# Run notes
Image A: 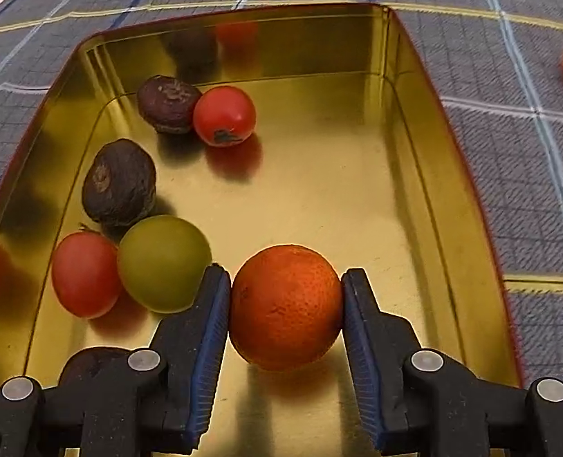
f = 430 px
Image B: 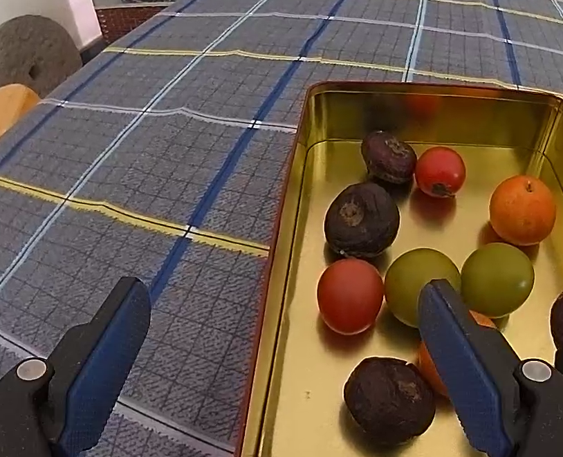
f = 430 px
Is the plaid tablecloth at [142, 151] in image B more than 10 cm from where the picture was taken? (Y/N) Y.
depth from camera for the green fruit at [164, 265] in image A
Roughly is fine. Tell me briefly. Estimated at 15 cm.
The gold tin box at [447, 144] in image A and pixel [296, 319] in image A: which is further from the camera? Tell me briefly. The gold tin box at [447, 144] in image A, by depth.
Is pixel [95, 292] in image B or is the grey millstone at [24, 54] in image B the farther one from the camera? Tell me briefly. It's the grey millstone at [24, 54] in image B.
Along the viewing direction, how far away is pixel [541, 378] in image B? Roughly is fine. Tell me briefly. Somewhere near 7 cm.
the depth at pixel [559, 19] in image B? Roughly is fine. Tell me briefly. Somewhere near 43 cm.
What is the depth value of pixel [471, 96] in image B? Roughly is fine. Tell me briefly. The camera is 24 cm from pixel [471, 96] in image B.
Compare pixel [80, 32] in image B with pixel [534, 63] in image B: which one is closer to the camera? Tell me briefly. Should be pixel [534, 63] in image B.
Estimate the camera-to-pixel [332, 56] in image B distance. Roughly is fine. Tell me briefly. Close to 38 cm.
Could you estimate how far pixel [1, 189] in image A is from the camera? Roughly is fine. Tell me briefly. 14 cm or so.
